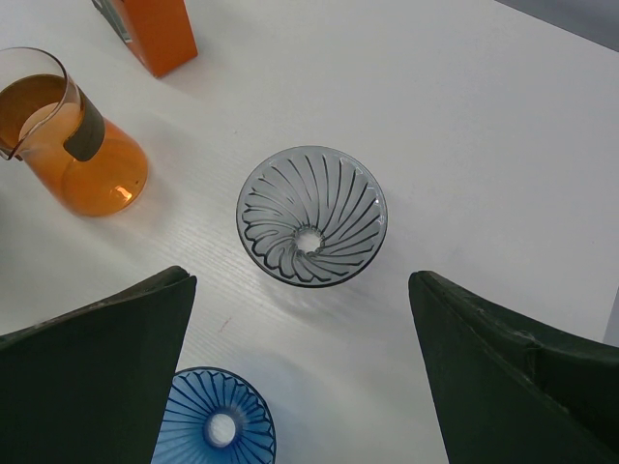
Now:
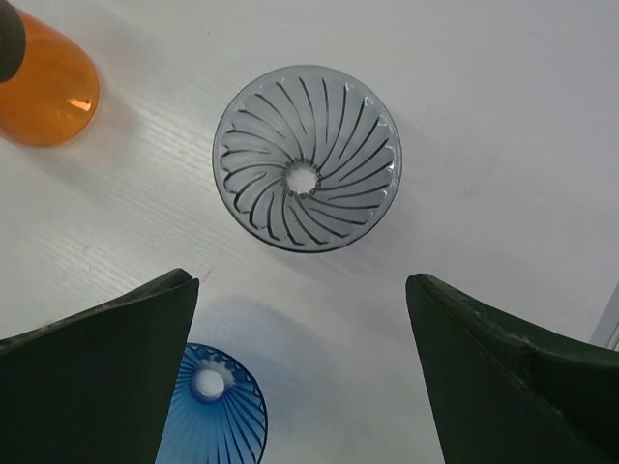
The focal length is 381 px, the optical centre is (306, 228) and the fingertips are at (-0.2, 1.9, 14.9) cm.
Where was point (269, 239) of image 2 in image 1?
[280, 276]
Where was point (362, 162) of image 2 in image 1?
[355, 221]
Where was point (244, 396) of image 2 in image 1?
[256, 440]
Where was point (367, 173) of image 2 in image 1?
[360, 228]
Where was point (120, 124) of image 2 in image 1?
[161, 199]
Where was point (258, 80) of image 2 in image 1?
[274, 156]
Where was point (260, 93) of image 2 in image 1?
[275, 166]
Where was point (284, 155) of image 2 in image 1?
[294, 218]
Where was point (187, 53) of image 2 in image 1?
[218, 146]
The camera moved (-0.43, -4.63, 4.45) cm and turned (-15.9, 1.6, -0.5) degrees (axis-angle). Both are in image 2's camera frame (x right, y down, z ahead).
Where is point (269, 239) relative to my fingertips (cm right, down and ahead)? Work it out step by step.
Same point in image 1: (280, 276)
Lens distortion: small
Without the rotation = (280, 276) rotated by (15.9, -1.6, 0.5) degrees = (269, 169)
Parallax in y = 169 - 239 = -70 px
Pixels from centre = 169 - 228 = -59 px
Depth = (focal length * move down - pixels from centre * move ahead) / parallax = (381 * (-4.63) - (-59) * 4.45) / (-70) = (-1764.03 - (-262.55)) / (-70) = -1501.48 / (-70) = 21.4 cm
Right of the camera = (x - centre x) * depth / focal length = (269 - 306) * 21.4 / 381 = -2.1 cm
Down from the camera = (y - centre y) * depth / focal length = (239 - 228) * 21.4 / 381 = 0.6 cm
Offset = (right, down, depth) - fingertips = (-2.1, 0.6, 21.4) - (-0.2, 1.9, 14.9) = (-1.9, -1.3, 6.5) cm
Between the fingers? no
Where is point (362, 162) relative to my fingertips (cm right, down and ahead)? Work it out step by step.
Same point in image 1: (355, 221)
Lens distortion: small
Without the rotation = (355, 221) rotated by (15.9, -1.6, 0.5) degrees = (347, 112)
Parallax in y = 112 - 162 = -50 px
Pixels from centre = 112 - 228 = -116 px
Depth = (focal length * move down - pixels from centre * move ahead) / parallax = (381 * (-4.63) - (-116) * 4.45) / (-50) = (-1764.03 - (-516.2)) / (-50) = -1247.83 / (-50) = 25.0 cm
Right of the camera = (x - centre x) * depth / focal length = (362 - 306) * 25.0 / 381 = 3.7 cm
Down from the camera = (y - centre y) * depth / focal length = (162 - 228) * 25.0 / 381 = -4.3 cm
Offset = (right, down, depth) - fingertips = (3.7, -4.3, 25.0) - (-0.2, 1.9, 14.9) = (3.9, -6.2, 10.1) cm
Between the fingers? no
